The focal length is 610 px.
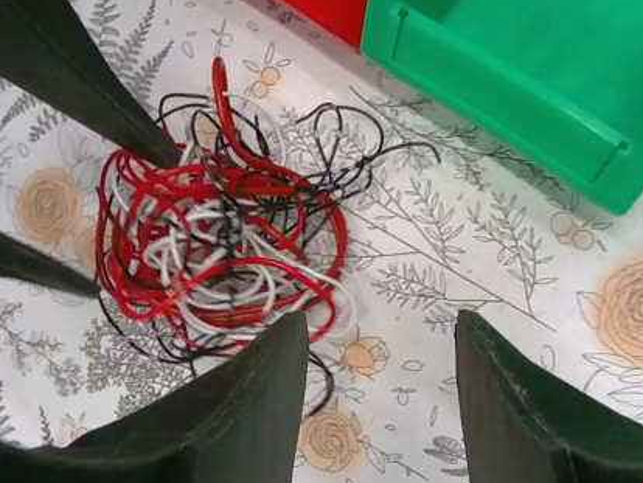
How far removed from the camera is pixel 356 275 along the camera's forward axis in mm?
265

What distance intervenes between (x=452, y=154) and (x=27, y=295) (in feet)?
0.737

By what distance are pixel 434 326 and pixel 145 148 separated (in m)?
0.131

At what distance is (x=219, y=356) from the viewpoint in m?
0.283

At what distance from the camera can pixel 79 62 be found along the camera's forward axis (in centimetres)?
19.1

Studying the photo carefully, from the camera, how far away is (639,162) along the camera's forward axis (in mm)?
188

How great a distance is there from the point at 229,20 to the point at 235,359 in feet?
0.765

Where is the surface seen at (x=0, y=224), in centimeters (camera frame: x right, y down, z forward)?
(-16.6, -0.9, 33.6)

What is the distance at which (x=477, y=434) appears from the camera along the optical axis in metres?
0.109

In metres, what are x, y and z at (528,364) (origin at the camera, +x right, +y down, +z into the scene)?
(0.036, 0.021, 0.103)

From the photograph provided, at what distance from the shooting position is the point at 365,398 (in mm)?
257

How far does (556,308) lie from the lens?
235 millimetres

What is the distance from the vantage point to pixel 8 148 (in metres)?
0.341

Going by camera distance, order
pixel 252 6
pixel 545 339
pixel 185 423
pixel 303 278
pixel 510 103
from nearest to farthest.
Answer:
1. pixel 185 423
2. pixel 510 103
3. pixel 545 339
4. pixel 303 278
5. pixel 252 6

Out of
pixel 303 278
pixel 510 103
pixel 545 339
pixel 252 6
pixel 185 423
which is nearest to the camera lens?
pixel 185 423

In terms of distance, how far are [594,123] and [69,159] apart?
255mm

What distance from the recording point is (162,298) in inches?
10.69

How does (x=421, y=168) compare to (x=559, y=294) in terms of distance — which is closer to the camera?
(x=559, y=294)

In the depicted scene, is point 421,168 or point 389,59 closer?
point 389,59

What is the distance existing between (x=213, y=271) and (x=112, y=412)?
0.310 ft

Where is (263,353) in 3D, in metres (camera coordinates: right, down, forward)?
(-0.010, 0.020, 0.112)

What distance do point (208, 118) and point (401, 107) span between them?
0.094 metres

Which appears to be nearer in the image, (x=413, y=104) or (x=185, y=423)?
(x=185, y=423)
